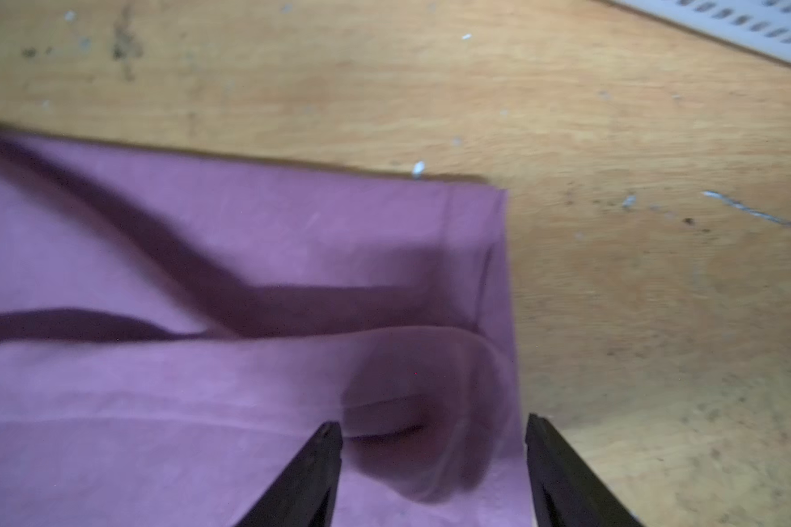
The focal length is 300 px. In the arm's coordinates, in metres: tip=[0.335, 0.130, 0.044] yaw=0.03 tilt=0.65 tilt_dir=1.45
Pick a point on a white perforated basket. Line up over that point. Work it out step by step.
White perforated basket: pixel (768, 19)
Spot straight below the gripper: (417, 410)
Offset right in the image ≈ 0.172 m
Offset up in the image ≈ 0.176 m
Image right, in the arm's axes = (cos(yaw), sin(yaw)) = (cos(0.03), sin(0.03)) = (1.000, 0.030)
Image up, in the arm's axes = (-sin(yaw), cos(yaw)) = (-0.030, 1.000)
Move = offset right · image right + offset up · image up = 0.172 · (1.000, 0.030) + 0.176 · (-0.030, 1.000) = (0.167, 0.181) m
Target = tip + move = (0.335, 0.130) + (0.167, 0.181) = (0.502, 0.311) m
Length of the move = √(0.167² + 0.181²) = 0.246 m
Lined up before the move (within 0.02 m)? 0.246 ≥ 0.02, so no
